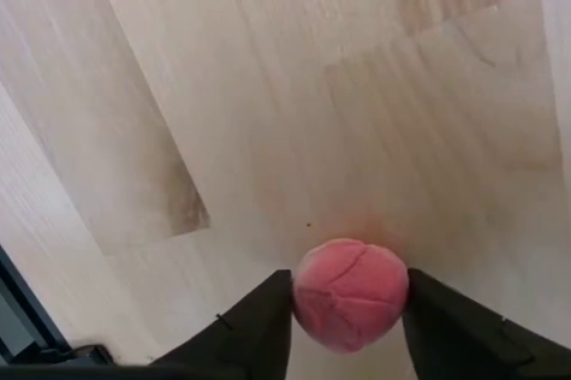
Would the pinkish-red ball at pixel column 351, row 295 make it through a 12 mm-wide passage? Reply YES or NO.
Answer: NO
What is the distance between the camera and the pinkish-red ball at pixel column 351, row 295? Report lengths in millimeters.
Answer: 90 mm
